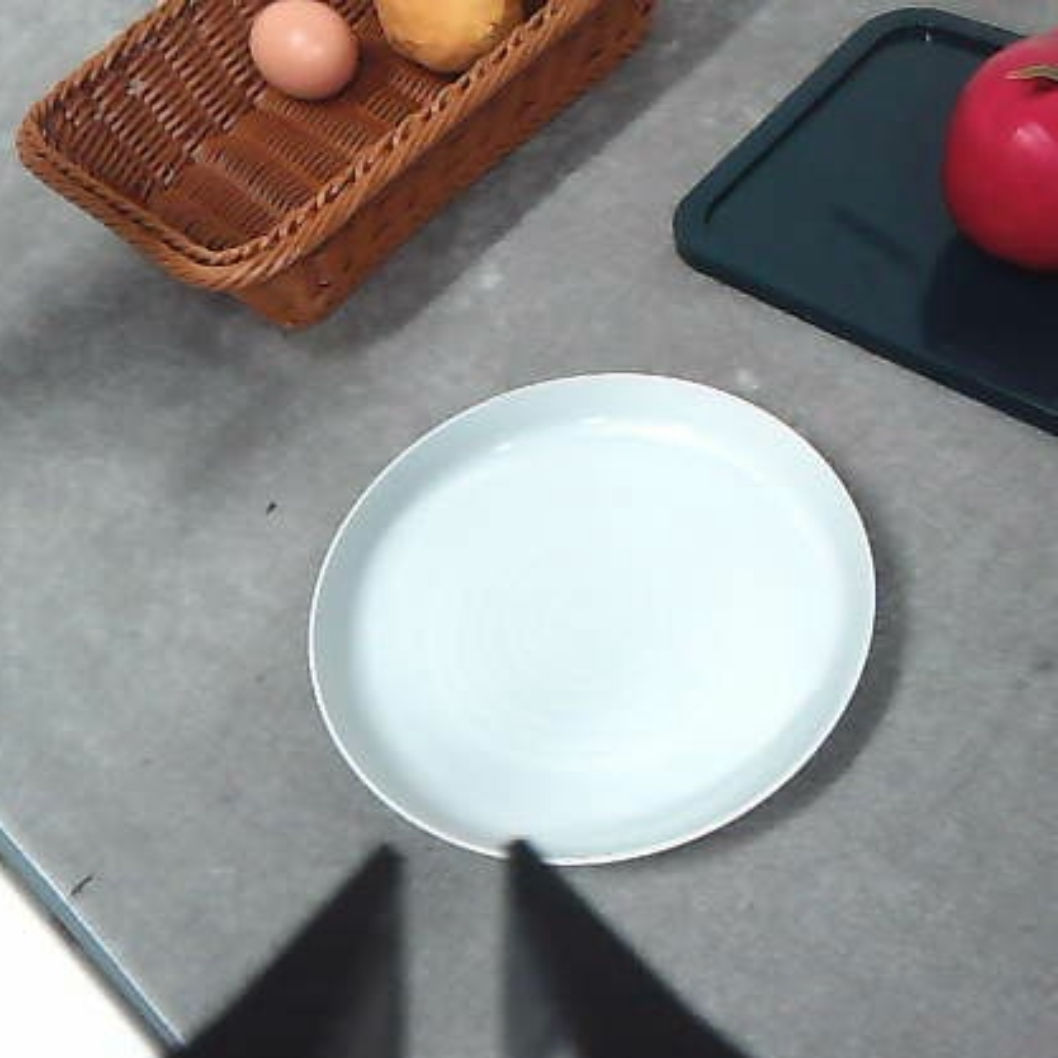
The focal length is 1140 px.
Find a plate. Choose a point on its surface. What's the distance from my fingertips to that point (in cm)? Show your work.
Where the fingertips would meet: pixel (458, 880), depth: about 12.3 cm
Plate: pixel (594, 602), depth: about 38.9 cm
Forward = object depth - fingertip depth = 38.9 - 12.3 = 26.6 cm
Right of the fingertips: about 4.9 cm
Down from the fingertips: about -3.1 cm
Distance = sqrt(forward^2 + right^2 + down^2) = sqrt(26.6^2 + 4.9^2 + (-3.1)^2) = 27.2 cm
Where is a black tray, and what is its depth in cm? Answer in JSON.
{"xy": [820, 216], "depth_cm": 44.8}
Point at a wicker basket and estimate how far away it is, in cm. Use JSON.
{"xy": [262, 196], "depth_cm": 54.7}
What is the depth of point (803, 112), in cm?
47.5
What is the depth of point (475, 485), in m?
0.425
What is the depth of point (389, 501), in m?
0.421
